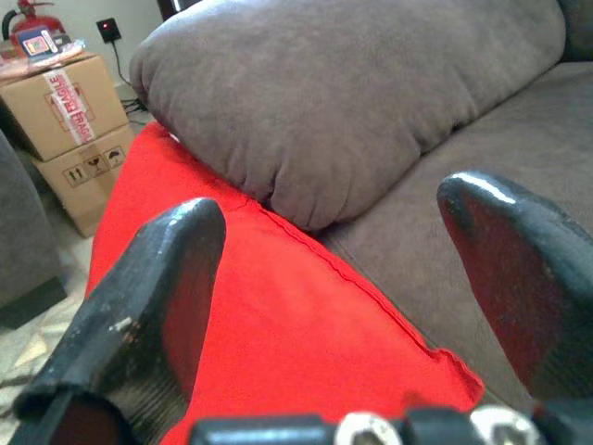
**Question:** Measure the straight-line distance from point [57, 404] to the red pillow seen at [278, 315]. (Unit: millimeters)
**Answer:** 185

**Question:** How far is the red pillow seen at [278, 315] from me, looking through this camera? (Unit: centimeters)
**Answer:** 23.2

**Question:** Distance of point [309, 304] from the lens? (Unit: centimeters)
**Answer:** 23.2

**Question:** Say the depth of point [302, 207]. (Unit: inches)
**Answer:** 11.5

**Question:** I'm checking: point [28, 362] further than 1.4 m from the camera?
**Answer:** no

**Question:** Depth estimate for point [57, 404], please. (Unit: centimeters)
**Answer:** 5.1

